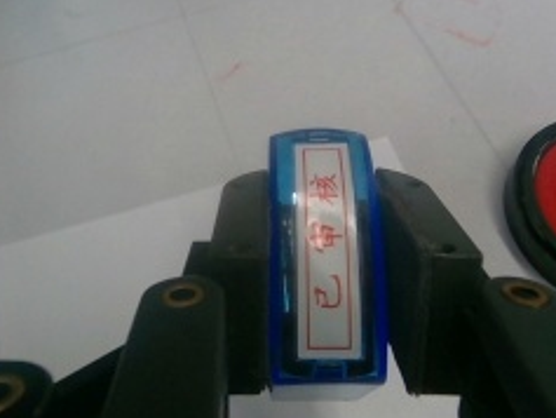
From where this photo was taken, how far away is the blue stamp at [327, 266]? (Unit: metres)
0.088

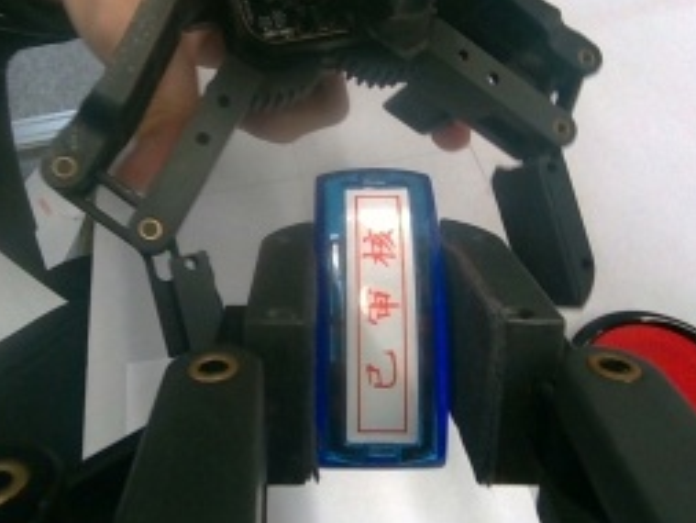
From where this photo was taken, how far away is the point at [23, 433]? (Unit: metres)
0.250

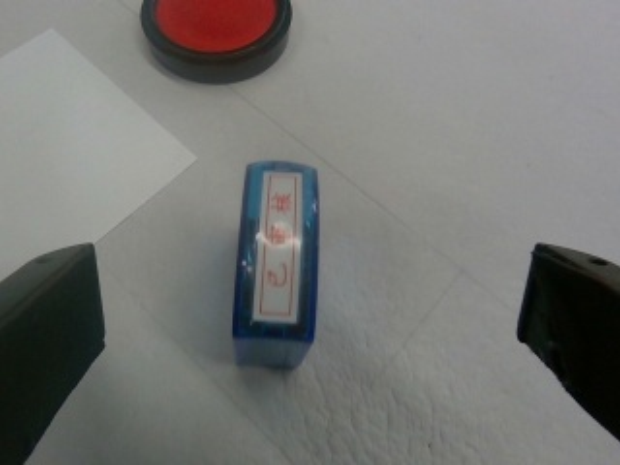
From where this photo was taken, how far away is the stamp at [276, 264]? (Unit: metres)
0.097

